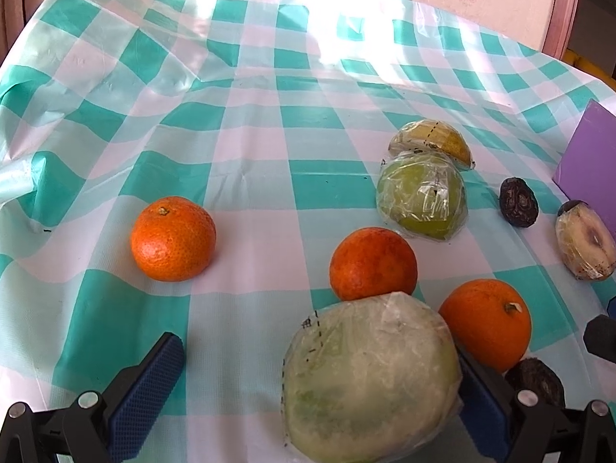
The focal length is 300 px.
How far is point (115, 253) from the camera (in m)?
0.12
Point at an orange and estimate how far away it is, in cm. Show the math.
Location: (374, 261)
Edge pixels: (329, 266), (415, 258)
Apparent size = sqrt((415 - 329)**2 + (266 - 258)**2) = 86 px
Actual size ~ 3.6 cm
Distance from the camera = focal length * actual size / apparent size = 300 * 3.6 / 86 = 12.6 cm
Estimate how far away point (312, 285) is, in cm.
14.4
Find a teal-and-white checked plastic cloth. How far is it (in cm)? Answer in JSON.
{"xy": [257, 100], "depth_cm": 29.6}
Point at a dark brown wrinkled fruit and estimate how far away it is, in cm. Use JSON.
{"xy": [518, 202], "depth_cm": 18.0}
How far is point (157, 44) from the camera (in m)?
0.27
